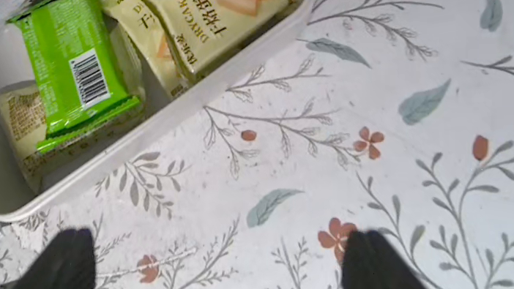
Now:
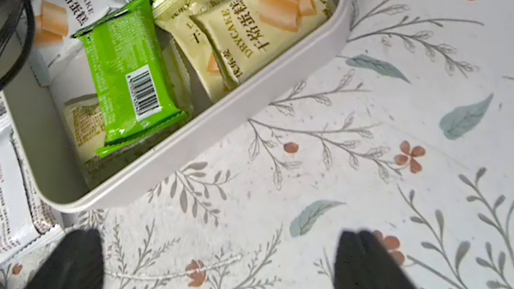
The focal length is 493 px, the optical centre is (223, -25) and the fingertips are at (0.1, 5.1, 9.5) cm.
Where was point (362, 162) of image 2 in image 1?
[321, 149]
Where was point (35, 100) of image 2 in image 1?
out of view
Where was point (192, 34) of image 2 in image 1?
[141, 17]
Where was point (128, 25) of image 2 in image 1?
[71, 7]
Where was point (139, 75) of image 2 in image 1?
[84, 60]
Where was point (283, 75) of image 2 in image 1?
[242, 60]
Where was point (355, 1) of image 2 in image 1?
out of view
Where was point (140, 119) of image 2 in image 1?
[85, 108]
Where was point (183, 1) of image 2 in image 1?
out of view
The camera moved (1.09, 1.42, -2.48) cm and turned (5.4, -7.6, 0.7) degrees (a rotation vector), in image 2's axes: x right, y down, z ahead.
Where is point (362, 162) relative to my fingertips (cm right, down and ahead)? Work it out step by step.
In image 1: (321, 149)
Lens distortion: small
Without the rotation = (321, 149) rotated by (-5.4, 7.6, -0.7) degrees = (399, 209)
Shift in y = 209 − 162 = 47 px
Pixels from centre = 209 − (-25) = 234 px
Depth = (focal length × move down − pixels from centre × move ahead) / shift = (493 × 1.42 − 234 × (-2.48)) / 47 = (700.06 − (-580.32)) / 47 = 1280.38 / 47 = 27.2 cm
Right of the camera ≈ 7.7 cm
Down from the camera ≈ 9.7 cm
Offset = (right, down, depth) − fingertips = (7.7, 9.7, 27.2) − (0.1, 5.1, 9.5) = (7.6, 4.6, 17.7) cm
Between the fingers? no
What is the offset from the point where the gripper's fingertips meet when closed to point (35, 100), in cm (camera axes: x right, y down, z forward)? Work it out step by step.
In image 1: out of view, so can't triangulate
Depth ≈ 30.0 cm
Right of the camera ≈ -11.4 cm
Down from the camera ≈ 7.1 cm
Offset = (right, down, depth) − fingertips = (-11.4, 7.1, 30.0) − (0.1, 5.1, 9.5) = (-11.5, 2.0, 20.5) cm
Between the fingers? no
